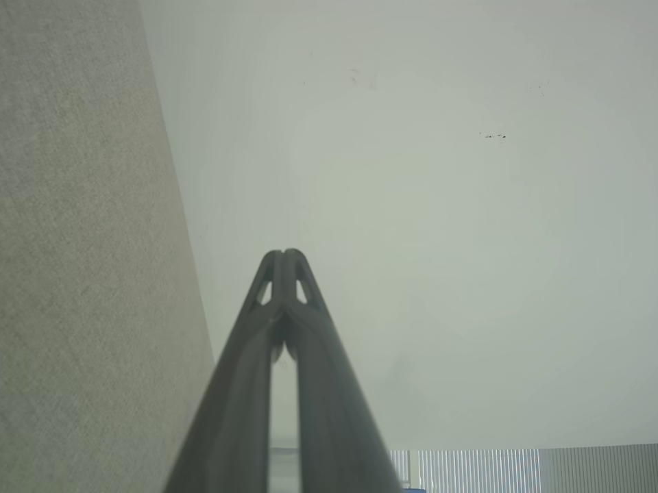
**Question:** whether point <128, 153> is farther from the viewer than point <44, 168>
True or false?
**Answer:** True.

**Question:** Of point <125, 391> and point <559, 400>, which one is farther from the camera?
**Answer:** Point <559, 400>.

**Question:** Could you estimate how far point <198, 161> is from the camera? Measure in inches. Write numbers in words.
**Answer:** Twenty-one inches.

